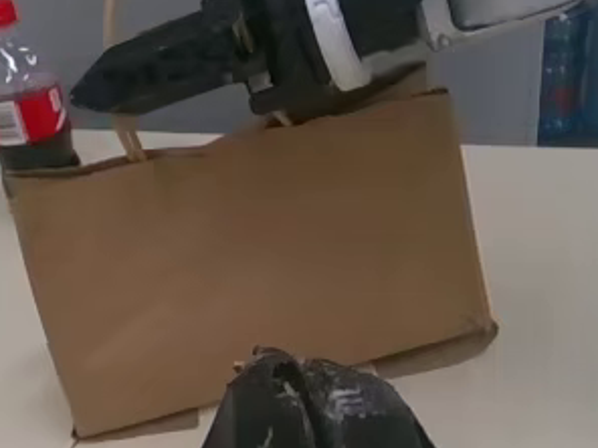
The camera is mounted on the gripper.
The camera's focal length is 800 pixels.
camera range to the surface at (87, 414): 14.2 in
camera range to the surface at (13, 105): 20.9 in
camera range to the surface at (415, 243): 14.0 in
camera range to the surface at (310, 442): 2.8 in
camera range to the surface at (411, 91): 12.9 in
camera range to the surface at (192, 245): 13.3 in
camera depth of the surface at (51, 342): 13.5 in
